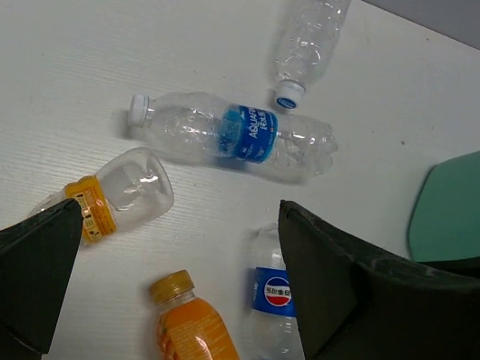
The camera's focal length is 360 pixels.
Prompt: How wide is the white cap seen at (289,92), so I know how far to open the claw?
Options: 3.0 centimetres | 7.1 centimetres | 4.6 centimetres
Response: 3.0 centimetres

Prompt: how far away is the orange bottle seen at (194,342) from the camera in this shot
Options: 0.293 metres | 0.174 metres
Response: 0.293 metres

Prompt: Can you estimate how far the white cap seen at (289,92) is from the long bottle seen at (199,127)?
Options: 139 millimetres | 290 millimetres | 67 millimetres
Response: 139 millimetres

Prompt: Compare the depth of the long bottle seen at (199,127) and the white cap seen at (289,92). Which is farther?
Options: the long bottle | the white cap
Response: the white cap

